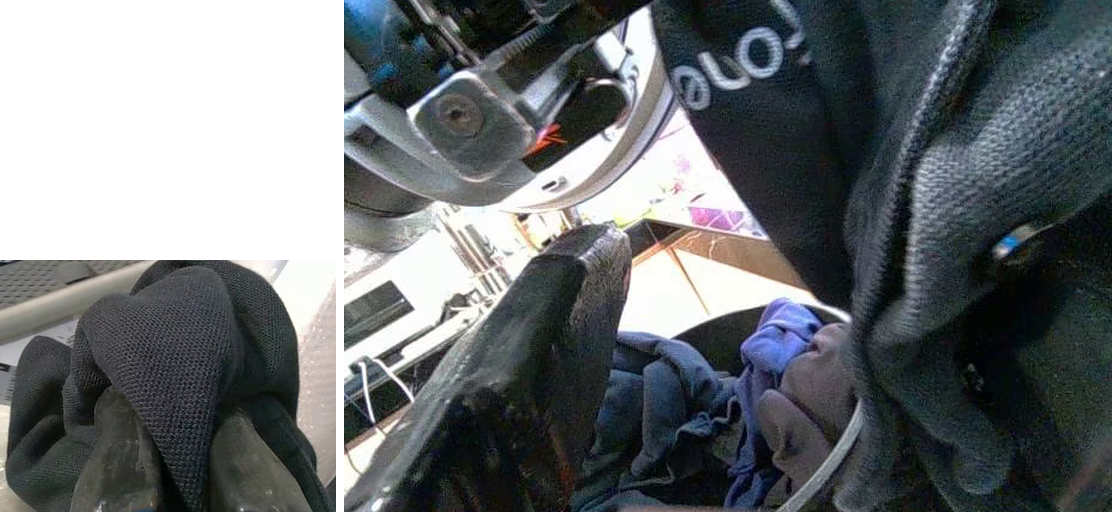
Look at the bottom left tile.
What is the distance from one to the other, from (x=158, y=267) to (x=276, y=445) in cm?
6.8

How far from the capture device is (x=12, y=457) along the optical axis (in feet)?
0.386

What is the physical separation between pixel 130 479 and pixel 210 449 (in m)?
0.018

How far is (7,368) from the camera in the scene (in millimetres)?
178

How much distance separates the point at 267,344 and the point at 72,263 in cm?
17.2

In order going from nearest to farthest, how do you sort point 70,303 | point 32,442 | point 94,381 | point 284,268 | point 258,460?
point 258,460 → point 94,381 → point 32,442 → point 70,303 → point 284,268

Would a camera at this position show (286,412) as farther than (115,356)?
Yes

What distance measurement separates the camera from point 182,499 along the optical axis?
66 millimetres

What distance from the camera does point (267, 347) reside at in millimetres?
96

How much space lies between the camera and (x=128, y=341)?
2.81 inches

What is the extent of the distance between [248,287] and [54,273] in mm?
156

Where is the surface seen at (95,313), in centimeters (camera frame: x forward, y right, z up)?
(8.3, -1.8, 1.8)

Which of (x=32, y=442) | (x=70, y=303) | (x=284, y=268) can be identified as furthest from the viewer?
(x=284, y=268)

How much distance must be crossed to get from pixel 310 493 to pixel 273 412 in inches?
0.97

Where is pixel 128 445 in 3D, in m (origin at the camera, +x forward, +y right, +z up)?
(0.065, -0.008, -0.011)

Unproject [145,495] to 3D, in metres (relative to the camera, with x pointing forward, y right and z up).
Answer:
(0.057, -0.004, -0.018)

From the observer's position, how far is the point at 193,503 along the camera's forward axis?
0.218 ft

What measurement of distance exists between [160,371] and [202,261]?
0.183 feet

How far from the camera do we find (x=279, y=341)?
97mm

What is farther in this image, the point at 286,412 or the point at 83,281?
the point at 83,281

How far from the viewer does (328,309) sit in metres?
0.282

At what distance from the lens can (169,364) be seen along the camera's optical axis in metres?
0.068

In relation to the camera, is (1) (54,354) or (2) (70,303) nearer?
(1) (54,354)
